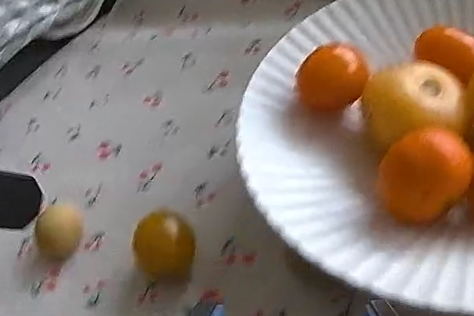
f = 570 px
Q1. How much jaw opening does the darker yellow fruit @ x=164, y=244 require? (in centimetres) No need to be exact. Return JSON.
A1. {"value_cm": 3}

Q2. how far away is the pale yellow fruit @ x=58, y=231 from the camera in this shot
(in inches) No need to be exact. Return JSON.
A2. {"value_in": 10}

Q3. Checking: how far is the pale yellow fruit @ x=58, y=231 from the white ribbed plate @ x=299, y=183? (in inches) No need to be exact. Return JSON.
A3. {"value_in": 5}

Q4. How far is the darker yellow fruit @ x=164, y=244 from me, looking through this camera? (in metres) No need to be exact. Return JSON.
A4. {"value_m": 0.24}

